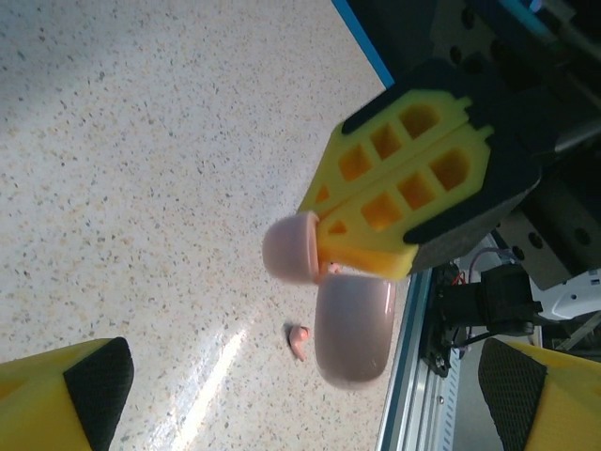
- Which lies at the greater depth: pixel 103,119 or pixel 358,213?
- pixel 103,119
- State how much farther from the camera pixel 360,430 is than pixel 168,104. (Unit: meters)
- 0.076 meters
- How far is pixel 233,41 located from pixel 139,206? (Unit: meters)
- 0.208 meters
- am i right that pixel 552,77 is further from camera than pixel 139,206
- nope
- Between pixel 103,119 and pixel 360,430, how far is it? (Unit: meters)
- 0.367 meters
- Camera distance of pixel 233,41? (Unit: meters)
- 0.367 meters
